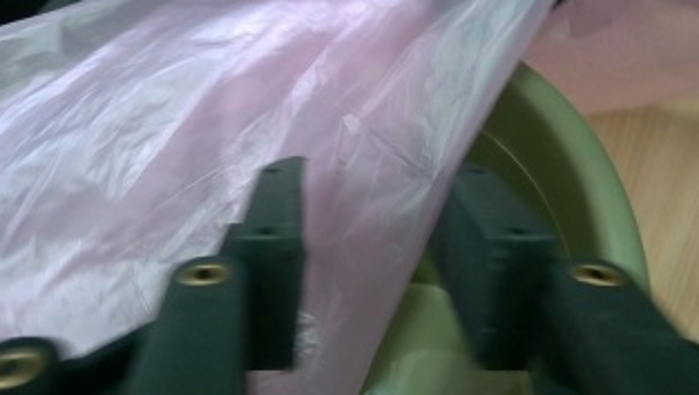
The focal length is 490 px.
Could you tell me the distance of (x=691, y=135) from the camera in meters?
0.320

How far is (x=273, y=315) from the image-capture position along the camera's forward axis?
2.97 inches

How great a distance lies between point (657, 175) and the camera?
0.315 meters

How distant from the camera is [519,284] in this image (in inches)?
2.87

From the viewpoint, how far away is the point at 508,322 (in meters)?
0.073

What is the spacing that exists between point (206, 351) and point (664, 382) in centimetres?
4.9

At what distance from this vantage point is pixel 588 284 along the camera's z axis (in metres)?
0.068

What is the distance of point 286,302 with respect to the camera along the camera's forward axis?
75mm

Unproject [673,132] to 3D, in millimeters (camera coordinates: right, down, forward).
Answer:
(214, -43, 326)

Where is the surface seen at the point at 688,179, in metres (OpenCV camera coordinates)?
(0.210, -0.011, 0.306)

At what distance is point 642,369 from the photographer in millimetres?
53

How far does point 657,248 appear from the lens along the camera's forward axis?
290 millimetres

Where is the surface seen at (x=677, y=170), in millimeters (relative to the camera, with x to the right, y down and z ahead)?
(207, -17, 311)
